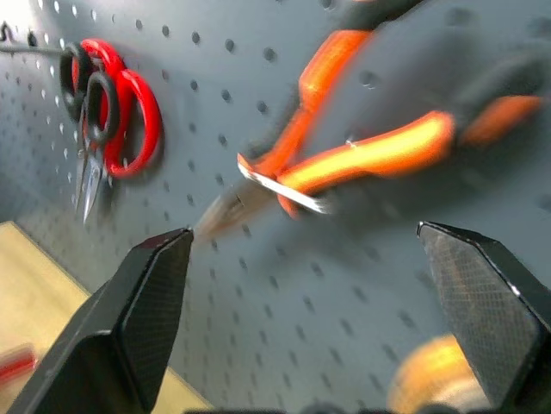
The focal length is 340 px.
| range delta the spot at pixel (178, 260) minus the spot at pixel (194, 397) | -7.9 inches |
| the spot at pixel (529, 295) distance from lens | 2.5 inches |
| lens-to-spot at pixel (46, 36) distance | 10.4 inches |
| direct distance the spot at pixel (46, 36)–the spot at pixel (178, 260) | 10.9 inches |
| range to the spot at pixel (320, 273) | 7.1 inches |
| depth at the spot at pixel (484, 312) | 2.9 inches |
